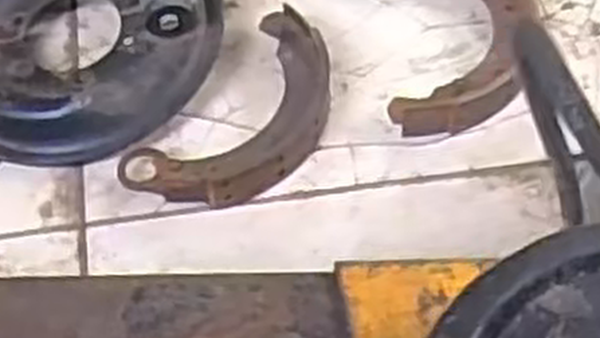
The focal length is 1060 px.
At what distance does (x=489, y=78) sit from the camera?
36.26 inches

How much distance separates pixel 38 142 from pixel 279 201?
21.4 centimetres

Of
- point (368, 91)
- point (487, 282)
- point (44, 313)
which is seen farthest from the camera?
point (368, 91)

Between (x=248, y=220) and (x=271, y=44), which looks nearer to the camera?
(x=248, y=220)

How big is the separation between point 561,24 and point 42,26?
1.592 feet

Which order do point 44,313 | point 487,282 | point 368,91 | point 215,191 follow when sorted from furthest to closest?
1. point 368,91
2. point 215,191
3. point 44,313
4. point 487,282

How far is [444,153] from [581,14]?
8.63 inches

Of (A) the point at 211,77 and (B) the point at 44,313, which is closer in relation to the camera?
(B) the point at 44,313

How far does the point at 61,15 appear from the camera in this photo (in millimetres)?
999

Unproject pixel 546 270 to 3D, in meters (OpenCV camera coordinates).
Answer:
(0.104, 0.043, 0.458)

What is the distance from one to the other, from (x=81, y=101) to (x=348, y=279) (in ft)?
1.14

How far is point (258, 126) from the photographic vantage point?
2.954ft

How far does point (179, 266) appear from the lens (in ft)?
2.73

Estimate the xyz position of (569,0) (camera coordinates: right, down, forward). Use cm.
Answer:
(25.4, -15.9, 100.7)

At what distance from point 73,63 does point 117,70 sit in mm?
80

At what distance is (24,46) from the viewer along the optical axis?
94.5cm

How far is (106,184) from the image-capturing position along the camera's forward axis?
0.88 meters

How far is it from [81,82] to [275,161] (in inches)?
7.44

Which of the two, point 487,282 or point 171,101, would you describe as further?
point 171,101

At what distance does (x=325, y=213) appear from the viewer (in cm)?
85.2

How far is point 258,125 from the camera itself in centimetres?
90.3

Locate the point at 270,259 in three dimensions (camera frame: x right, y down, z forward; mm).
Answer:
(-23, 71, 828)

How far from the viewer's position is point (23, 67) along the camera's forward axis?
3.018 feet
